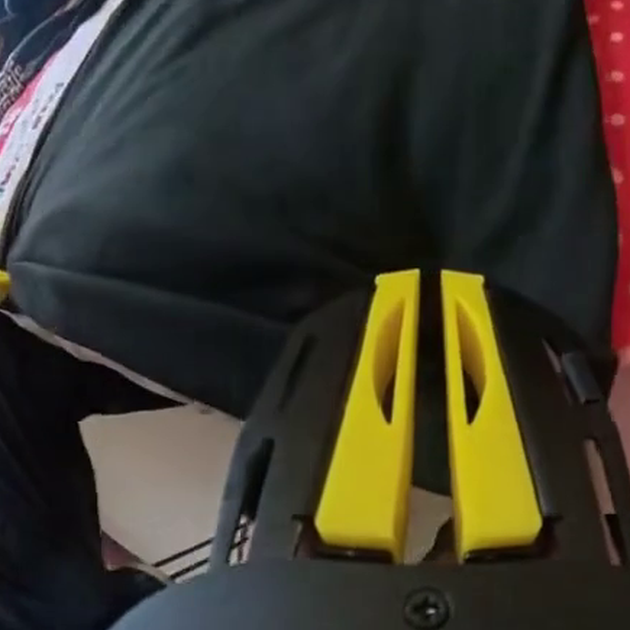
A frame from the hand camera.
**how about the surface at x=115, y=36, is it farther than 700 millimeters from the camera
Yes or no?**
no

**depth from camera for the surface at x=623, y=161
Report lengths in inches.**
4.8

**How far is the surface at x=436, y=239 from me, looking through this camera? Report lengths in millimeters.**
145

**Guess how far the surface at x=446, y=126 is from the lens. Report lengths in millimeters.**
151

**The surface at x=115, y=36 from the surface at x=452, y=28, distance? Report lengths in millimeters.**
340

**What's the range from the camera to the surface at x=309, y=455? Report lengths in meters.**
0.074

